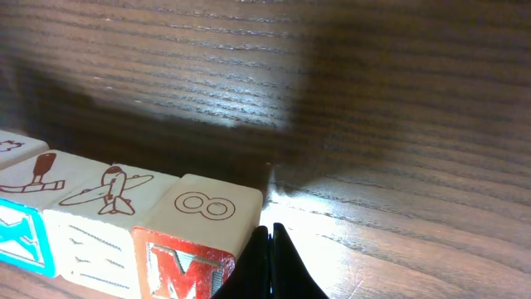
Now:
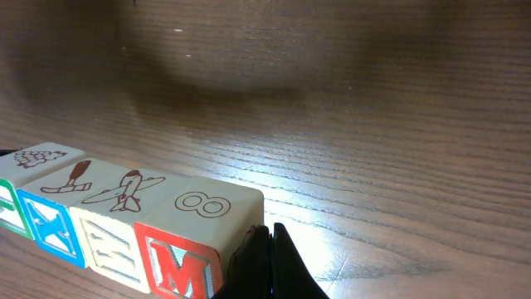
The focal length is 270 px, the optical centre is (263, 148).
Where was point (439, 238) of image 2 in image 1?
[517, 263]
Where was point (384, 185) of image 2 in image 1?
[436, 179]
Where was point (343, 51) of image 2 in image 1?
out of view
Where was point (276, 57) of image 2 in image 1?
out of view
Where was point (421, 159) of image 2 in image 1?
[512, 136]
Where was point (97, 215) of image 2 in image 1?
moved
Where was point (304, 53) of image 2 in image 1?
out of view
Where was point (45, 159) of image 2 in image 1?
moved
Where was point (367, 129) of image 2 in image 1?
[417, 80]
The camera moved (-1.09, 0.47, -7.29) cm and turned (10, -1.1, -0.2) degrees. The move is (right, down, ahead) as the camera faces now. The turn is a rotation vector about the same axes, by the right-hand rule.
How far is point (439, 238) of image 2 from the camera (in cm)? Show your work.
Same point in image 1: (517, 263)
Lens distortion: small
Without the rotation = (517, 263) rotated by (-10, 1.1, 0.2) degrees = (553, 328)
Shift in x = 553 - 439 = 114 px
Pixels from centre = 553 - 263 = 290 px
Depth = (focal length * move right - pixels from centre * move ahead) / shift = (270 * (-1.09) - 290 * (-7.29)) / 114 = (-294.3 - (-2114.1)) / 114 = 1819.8 / 114 = 16.0 cm
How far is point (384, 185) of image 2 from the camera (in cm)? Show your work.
Same point in image 1: (436, 179)
Lens distortion: small
Without the rotation = (436, 179) rotated by (-10, 1.1, 0.2) degrees = (450, 230)
Shift in x = 450 - 384 = 66 px
Pixels from centre = 450 - 263 = 187 px
Depth = (focal length * move right - pixels from centre * move ahead) / shift = (270 * (-1.09) - 187 * (-7.29)) / 66 = (-294.3 - (-1363.23)) / 66 = 1068.93 / 66 = 16.2 cm
